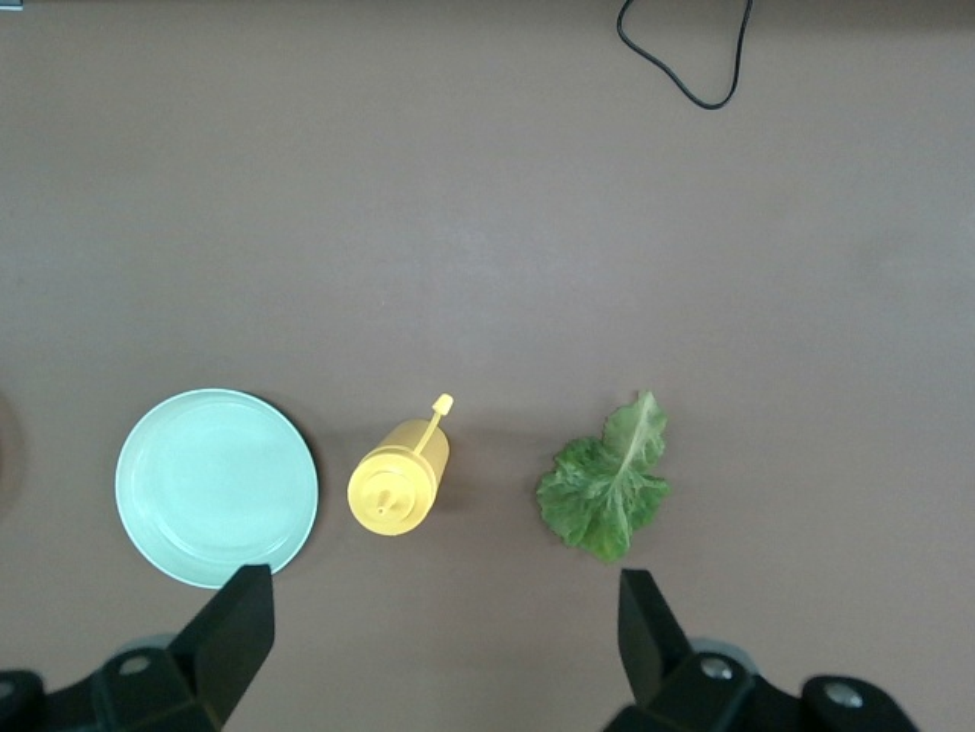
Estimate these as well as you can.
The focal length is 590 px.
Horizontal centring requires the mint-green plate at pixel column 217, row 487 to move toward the right.
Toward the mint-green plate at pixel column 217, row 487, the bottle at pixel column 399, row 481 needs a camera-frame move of 8 inches to the left, 2 inches down and 7 inches forward.
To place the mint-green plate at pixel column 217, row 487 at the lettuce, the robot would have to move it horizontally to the right in the image.
